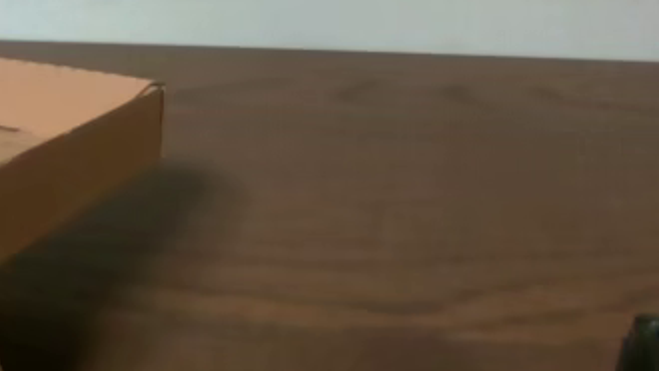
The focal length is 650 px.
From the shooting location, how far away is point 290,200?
41.4 cm

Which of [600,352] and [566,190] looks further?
[566,190]

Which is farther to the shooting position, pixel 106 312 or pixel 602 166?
pixel 602 166

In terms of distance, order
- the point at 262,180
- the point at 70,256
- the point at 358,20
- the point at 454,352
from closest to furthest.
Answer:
the point at 454,352 < the point at 70,256 < the point at 262,180 < the point at 358,20

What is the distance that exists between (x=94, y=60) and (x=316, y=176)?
27.3 cm

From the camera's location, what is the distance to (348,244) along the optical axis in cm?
38.1

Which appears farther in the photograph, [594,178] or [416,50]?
[416,50]

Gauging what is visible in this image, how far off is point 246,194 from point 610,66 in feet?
1.227

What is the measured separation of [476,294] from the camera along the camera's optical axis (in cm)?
35.3

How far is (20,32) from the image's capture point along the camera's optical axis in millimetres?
614

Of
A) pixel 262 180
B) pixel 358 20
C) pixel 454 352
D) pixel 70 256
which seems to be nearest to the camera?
pixel 454 352

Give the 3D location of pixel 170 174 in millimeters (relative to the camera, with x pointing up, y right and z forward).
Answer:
(8, -108, 435)

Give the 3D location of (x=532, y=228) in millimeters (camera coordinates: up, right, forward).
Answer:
(-25, 121, 399)

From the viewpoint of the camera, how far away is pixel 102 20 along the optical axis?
604 millimetres

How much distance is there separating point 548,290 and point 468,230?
5.9 centimetres

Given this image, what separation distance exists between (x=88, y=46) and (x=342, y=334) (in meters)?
0.422

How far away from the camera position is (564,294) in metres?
0.355

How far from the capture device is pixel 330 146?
471 millimetres

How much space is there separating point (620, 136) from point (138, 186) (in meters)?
0.351

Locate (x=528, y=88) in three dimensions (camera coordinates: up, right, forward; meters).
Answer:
(0.083, 0.169, 0.557)

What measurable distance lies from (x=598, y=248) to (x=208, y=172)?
0.246m

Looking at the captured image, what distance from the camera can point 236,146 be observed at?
46.7cm

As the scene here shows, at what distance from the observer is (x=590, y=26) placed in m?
0.591
